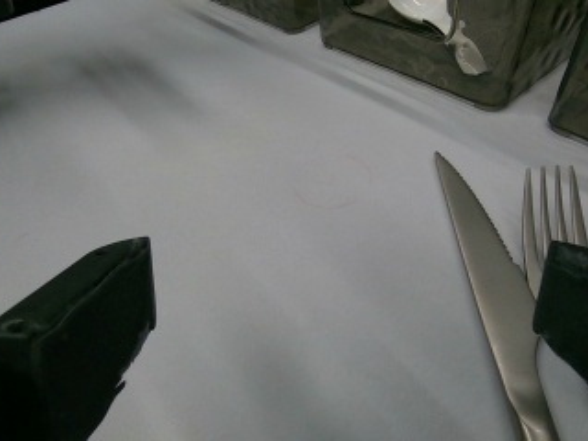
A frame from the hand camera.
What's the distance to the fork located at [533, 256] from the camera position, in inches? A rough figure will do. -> Roughly 6 in.
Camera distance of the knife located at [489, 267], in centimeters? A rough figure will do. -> I'd estimate 16 cm.
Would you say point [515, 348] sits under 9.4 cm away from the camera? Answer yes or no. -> no
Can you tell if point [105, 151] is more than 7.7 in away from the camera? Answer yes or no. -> yes
